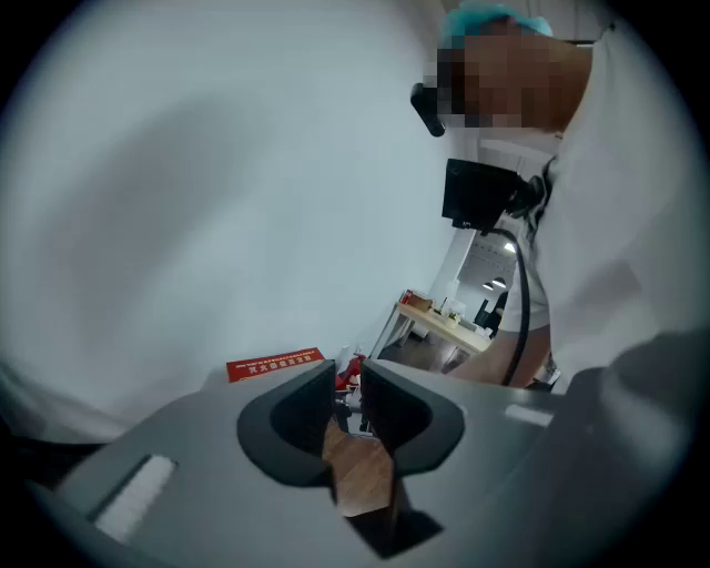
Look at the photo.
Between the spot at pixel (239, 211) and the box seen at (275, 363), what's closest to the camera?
the spot at pixel (239, 211)
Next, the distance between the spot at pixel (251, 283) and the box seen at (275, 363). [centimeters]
27 centimeters
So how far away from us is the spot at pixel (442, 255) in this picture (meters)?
1.63 meters
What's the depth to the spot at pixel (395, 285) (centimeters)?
99 centimeters
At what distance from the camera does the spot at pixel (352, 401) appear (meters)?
0.35 meters
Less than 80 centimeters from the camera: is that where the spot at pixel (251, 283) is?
yes
